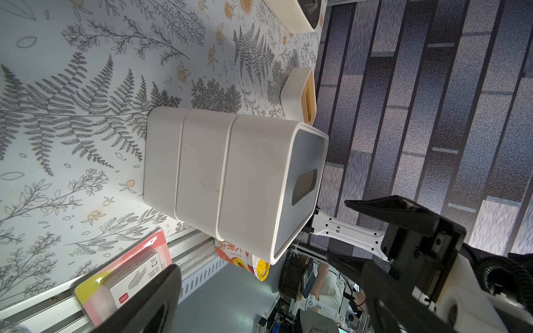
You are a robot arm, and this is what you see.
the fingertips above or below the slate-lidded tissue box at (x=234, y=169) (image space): below
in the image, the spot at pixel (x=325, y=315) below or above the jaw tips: below
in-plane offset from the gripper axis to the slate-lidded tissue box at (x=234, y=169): left 3.1 cm, up 0.9 cm
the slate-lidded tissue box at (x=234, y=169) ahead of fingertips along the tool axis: 8.5 cm
